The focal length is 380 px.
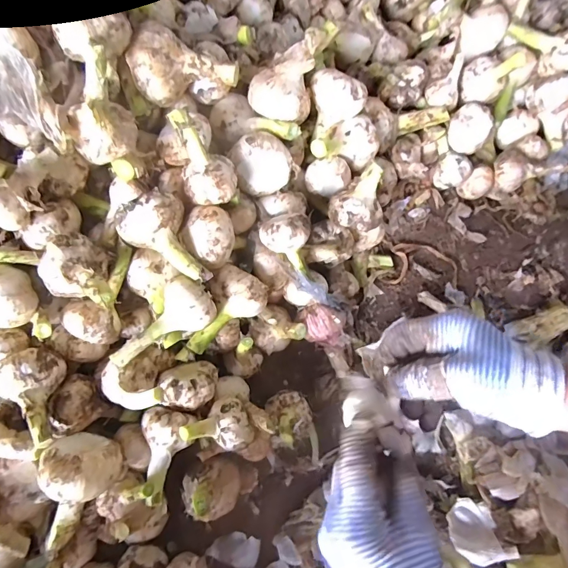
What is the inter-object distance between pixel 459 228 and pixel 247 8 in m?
0.370

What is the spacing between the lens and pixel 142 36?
32.8cm

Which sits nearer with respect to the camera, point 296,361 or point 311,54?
point 311,54

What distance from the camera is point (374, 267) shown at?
0.486m

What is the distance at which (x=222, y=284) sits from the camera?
37.3cm

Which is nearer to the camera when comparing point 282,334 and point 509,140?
point 282,334

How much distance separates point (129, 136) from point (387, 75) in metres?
0.310

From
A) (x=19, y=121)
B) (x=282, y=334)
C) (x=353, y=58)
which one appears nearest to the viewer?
(x=19, y=121)

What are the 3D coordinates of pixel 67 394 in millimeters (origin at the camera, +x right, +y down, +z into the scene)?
(-202, 103, 358)

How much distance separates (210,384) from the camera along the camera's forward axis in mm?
379

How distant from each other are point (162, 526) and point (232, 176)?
35.8 cm

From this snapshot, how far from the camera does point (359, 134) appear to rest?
16.73 inches

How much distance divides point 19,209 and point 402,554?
37.1 cm

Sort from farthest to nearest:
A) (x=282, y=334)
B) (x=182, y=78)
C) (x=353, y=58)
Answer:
(x=353, y=58) > (x=282, y=334) > (x=182, y=78)

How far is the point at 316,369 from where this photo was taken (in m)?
0.461

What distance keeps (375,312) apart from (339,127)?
22.3 cm

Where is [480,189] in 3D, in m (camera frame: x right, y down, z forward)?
(0.248, -0.119, 0.486)

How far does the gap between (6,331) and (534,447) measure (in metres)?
0.535

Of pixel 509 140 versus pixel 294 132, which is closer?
pixel 294 132

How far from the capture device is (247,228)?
1.314 ft

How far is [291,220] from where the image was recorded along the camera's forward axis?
37.1cm

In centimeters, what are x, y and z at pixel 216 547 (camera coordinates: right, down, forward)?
(-7.1, 27.5, 40.1)

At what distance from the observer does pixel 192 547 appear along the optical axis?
1.310 feet
